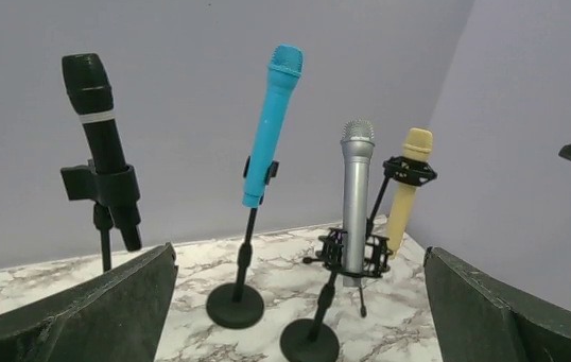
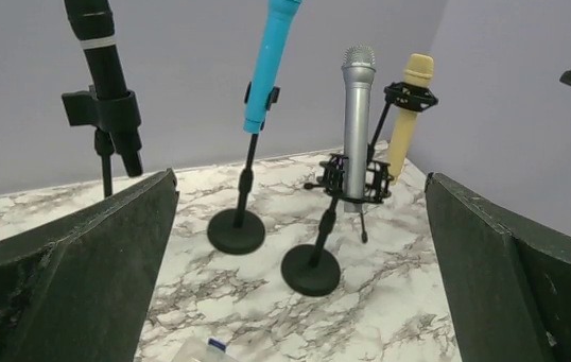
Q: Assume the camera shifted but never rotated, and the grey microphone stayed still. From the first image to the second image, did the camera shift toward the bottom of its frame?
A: yes
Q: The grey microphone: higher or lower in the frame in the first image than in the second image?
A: lower
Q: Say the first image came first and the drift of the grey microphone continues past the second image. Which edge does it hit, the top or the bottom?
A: the top
